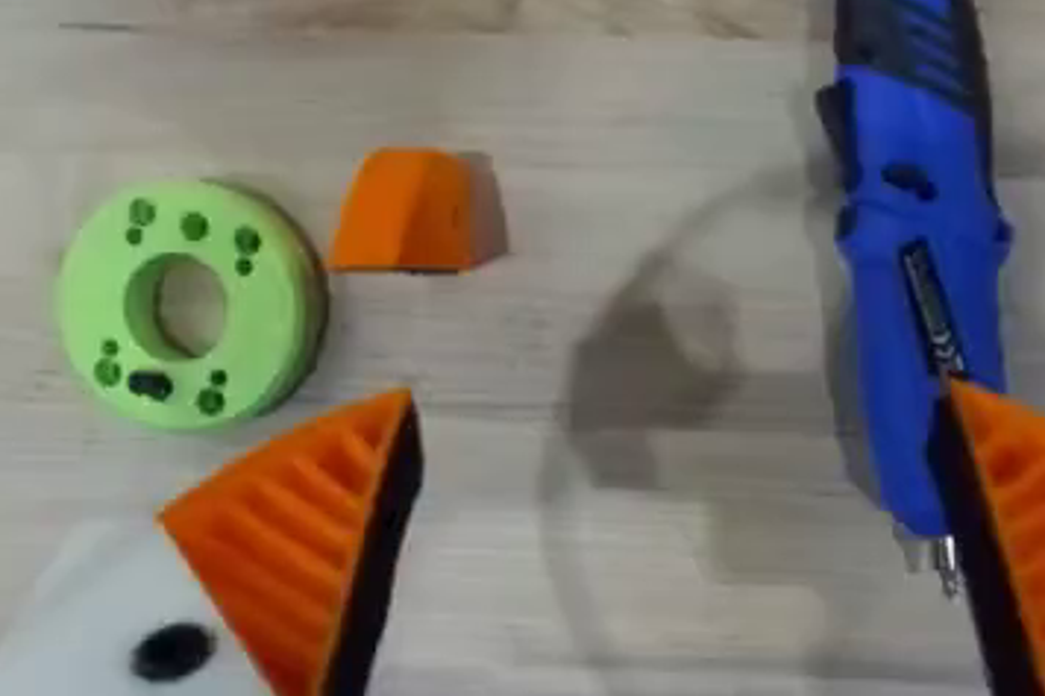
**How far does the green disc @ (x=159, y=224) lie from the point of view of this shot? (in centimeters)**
37.0 cm

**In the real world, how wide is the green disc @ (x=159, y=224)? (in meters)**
0.091 m

